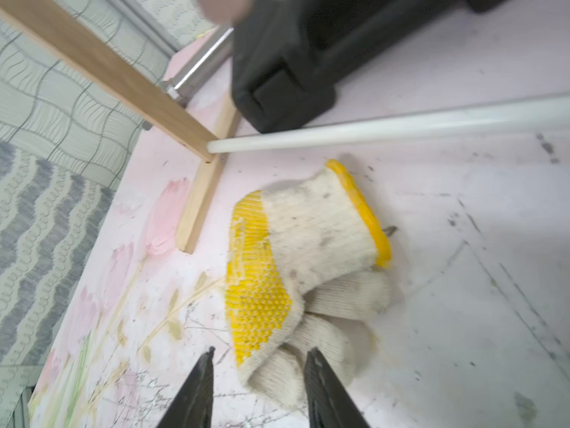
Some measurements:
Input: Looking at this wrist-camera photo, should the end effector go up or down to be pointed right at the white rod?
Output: up
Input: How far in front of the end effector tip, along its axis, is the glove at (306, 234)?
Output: 8.4 cm
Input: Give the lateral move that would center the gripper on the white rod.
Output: right by 11.8 cm
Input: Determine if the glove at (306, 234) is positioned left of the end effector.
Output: no
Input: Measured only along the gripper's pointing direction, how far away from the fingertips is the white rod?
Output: 5.9 cm
